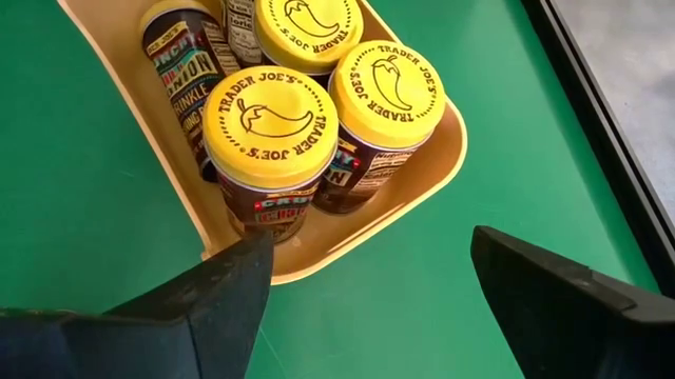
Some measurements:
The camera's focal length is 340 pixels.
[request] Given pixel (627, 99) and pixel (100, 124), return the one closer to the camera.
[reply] Pixel (100, 124).
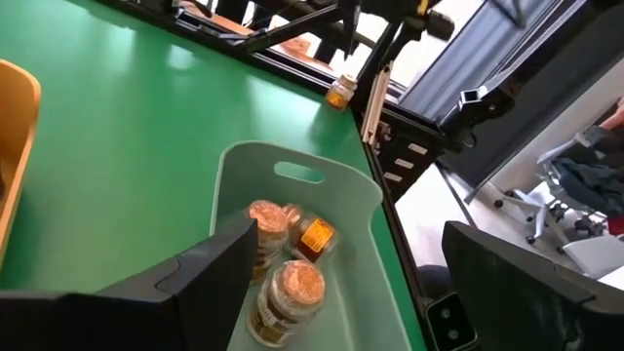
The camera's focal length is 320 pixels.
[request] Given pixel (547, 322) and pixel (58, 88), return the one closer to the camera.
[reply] Pixel (547, 322).
